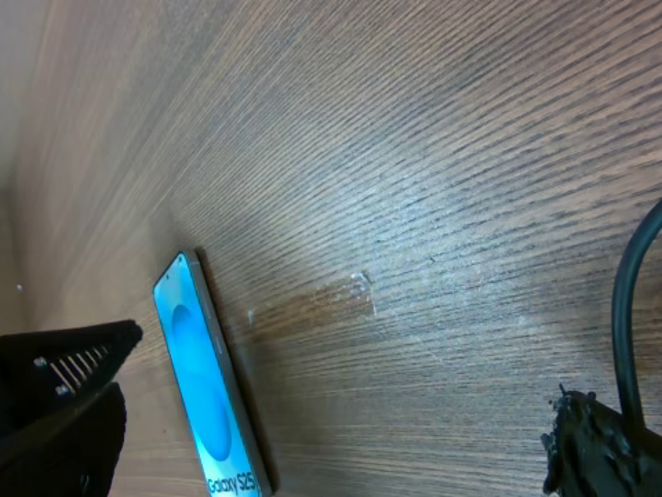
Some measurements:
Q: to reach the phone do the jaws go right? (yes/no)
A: No
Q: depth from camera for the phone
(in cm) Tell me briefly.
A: Roughly 24.2 centimetres from the viewpoint.
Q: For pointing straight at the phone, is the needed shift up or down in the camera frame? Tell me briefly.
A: I'd say down.
